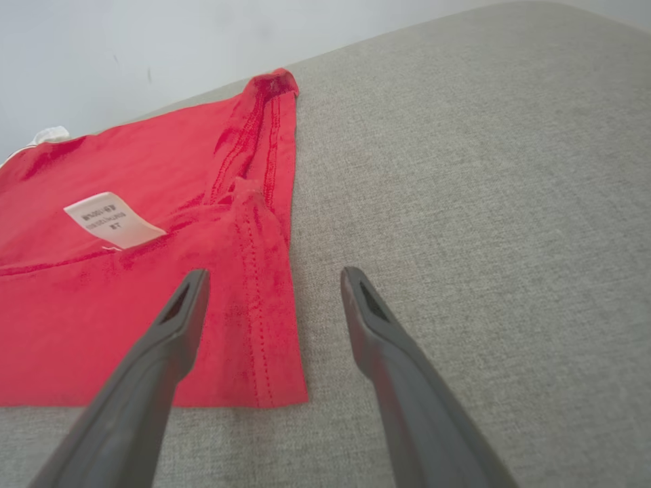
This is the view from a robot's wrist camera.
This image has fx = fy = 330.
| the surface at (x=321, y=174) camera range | 7.5 inches |
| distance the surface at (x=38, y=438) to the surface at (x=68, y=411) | 0.6 inches |
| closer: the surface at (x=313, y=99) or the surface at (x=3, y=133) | the surface at (x=313, y=99) |
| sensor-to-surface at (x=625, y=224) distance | 5.4 inches |
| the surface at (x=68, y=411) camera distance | 5.0 inches |
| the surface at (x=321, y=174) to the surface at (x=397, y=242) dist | 2.5 inches |
